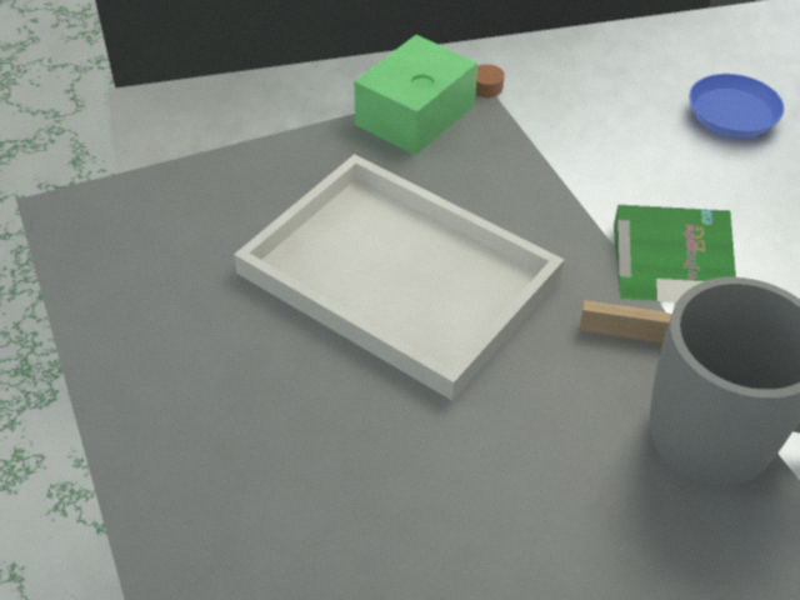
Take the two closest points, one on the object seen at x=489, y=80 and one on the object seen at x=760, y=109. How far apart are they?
6 in
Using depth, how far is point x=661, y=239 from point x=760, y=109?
7 in
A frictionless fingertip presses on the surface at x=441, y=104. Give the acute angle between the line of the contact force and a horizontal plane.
0 degrees
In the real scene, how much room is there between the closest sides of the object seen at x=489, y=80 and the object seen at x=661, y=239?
6 in
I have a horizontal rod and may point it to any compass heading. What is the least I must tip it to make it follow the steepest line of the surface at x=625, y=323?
89 degrees
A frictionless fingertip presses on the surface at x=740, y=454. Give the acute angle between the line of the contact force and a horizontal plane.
4 degrees
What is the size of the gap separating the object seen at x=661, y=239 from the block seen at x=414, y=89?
6 in
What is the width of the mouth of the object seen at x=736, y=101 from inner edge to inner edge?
3 in
